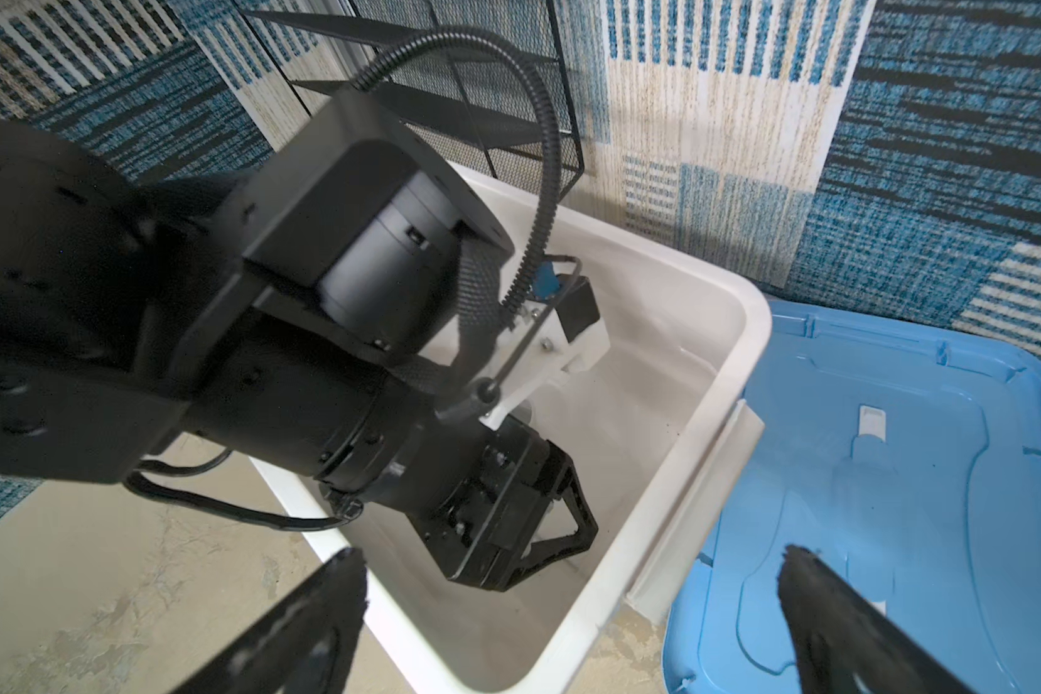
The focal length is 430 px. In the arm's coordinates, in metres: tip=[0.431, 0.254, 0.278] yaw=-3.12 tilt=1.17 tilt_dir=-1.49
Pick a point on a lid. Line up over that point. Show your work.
Lid: pixel (955, 519)
Spot straight below the gripper: (604, 633)
Offset right in the picture ≈ 0.242 m
Offset up in the picture ≈ 0.075 m
Picture right, in the arm's axes = (cos(yaw), sin(yaw)) = (cos(-3.12), sin(-3.12)) = (-1.000, -0.022)
Picture up, in the arm's axes = (-sin(yaw), cos(yaw)) = (0.022, -1.000)
Move = offset right · picture right + offset up · picture up = 0.242 · (-1.000, -0.022) + 0.075 · (0.022, -1.000) = (-0.240, -0.080) m
Target = tip + move = (0.431, 0.254) + (-0.240, -0.080) = (0.191, 0.174) m
Length of the move = √((-0.240)² + (-0.080)²) = 0.253 m
Lined up already (within 0.02 m)? 0.253 ≥ 0.02, so no
